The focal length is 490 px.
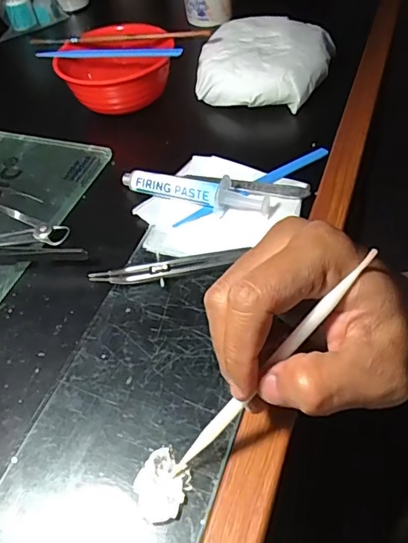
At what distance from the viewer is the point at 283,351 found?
223 mm

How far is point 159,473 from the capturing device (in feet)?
0.805

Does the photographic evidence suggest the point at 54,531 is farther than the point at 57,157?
No

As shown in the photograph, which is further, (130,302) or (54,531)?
(130,302)

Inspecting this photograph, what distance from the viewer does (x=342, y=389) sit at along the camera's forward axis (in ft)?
0.657

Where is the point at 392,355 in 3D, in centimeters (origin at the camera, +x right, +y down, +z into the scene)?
(7.6, 3.3, 20.7)

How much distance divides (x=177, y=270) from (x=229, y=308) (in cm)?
10.7

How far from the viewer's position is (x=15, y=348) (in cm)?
30.2

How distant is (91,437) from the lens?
0.262m

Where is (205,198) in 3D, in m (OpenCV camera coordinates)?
(0.001, -0.052, 0.348)

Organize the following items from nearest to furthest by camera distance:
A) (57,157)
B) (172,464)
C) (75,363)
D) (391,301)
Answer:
(391,301) → (172,464) → (75,363) → (57,157)

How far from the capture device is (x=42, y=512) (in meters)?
0.243

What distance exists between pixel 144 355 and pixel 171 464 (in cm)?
6.3

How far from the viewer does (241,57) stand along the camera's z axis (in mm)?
421

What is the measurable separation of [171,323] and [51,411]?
0.262 ft

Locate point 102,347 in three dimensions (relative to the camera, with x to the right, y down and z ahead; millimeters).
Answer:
(-59, 43, 293)

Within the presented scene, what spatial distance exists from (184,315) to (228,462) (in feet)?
0.284

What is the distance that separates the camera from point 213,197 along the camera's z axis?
1.131 ft

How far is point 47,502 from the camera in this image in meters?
0.245

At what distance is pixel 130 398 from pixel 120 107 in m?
0.271

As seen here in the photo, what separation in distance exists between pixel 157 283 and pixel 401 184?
1067 mm

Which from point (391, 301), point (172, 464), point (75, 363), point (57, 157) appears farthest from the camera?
point (57, 157)

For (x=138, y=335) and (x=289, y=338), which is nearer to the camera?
(x=289, y=338)
